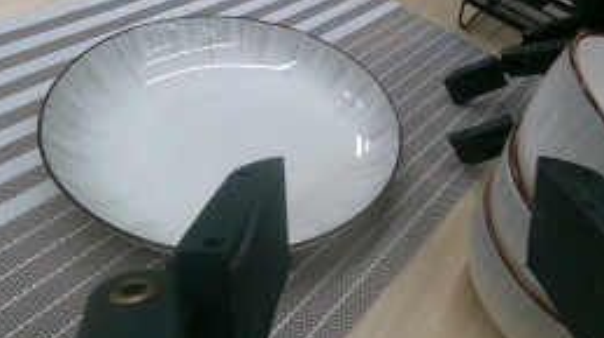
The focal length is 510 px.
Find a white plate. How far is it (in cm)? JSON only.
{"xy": [199, 96], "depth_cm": 30.5}
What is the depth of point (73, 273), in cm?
22.2
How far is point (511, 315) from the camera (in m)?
0.202
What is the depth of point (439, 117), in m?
0.352
